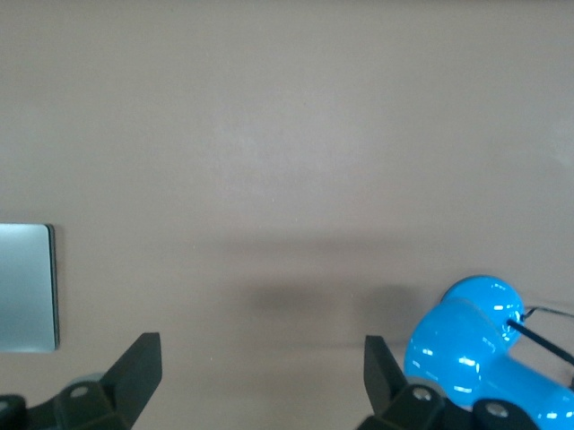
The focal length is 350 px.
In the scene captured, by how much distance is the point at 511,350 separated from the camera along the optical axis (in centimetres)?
58.6

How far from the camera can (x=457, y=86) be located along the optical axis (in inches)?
21.35

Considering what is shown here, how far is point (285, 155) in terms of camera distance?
0.549 metres

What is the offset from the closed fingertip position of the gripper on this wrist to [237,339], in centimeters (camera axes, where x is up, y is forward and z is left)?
(-14.6, 41.1, 7.6)

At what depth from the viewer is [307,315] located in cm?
57.2

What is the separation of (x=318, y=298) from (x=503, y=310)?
0.981 feet

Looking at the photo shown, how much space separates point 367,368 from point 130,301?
20.59 inches

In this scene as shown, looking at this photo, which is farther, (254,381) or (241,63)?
(254,381)

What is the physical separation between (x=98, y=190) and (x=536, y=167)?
706mm

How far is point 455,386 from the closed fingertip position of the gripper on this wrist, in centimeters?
26.8

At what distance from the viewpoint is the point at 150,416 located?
58.4 cm

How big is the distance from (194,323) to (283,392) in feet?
0.628

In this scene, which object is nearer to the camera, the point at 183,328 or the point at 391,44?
the point at 391,44

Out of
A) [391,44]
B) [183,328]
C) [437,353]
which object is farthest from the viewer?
[183,328]

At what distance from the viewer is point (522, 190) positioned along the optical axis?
0.558 metres

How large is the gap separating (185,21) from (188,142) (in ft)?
0.607

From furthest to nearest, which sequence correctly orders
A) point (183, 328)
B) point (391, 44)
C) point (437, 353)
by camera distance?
point (183, 328)
point (391, 44)
point (437, 353)

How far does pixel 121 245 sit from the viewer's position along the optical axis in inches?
22.03

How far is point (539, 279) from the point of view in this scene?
57.1cm

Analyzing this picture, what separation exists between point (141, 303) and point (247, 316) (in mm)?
175

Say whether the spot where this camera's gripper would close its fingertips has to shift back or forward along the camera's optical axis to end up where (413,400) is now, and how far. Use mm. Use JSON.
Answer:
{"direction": "back", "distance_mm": 63}

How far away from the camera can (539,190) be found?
0.558 metres

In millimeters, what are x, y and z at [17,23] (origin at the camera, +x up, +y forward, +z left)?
(296, 530, 417)

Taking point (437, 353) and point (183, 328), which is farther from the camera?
point (183, 328)

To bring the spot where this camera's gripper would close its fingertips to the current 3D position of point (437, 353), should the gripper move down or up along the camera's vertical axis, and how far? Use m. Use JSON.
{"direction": "down", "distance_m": 0.077}

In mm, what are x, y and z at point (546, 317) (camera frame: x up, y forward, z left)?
(-170, 577, -432)

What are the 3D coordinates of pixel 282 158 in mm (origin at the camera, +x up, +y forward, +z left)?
(92, 550, 11)
